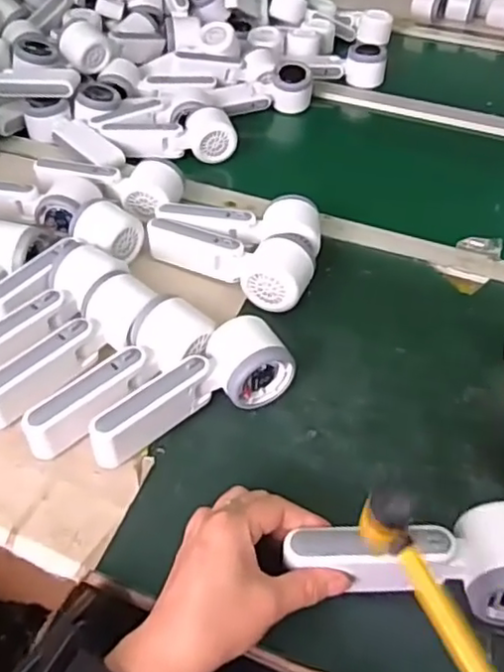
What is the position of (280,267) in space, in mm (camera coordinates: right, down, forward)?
(25, -66, 584)

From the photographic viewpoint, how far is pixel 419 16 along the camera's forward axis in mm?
1210

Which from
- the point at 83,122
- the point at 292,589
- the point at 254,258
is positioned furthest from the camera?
the point at 83,122

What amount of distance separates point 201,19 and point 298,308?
1.886 feet

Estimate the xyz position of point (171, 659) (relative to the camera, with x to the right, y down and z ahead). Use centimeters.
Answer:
(-4.4, 16.8, 35.5)

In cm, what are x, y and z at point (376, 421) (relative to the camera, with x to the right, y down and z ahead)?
(9.9, 6.5, 52.7)

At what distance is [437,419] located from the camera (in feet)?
1.741

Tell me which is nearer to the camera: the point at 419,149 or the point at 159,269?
the point at 159,269

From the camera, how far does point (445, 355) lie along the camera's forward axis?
582 mm

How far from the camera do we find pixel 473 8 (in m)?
1.207

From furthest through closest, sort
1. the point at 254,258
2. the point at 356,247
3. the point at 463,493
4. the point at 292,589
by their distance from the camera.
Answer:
the point at 356,247
the point at 254,258
the point at 463,493
the point at 292,589

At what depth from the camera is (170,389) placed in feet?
1.571

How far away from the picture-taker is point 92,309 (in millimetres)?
534

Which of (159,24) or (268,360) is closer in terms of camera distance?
(268,360)

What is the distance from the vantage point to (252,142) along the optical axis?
918 millimetres

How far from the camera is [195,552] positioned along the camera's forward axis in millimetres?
382

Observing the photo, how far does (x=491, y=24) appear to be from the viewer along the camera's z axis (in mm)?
1209

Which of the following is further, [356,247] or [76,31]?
[76,31]

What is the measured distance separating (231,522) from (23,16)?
2.710 feet

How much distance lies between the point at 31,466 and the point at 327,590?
22.7 centimetres

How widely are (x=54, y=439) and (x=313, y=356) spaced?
22.8cm

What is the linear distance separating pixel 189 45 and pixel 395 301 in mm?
532

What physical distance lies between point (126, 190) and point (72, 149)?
147 millimetres
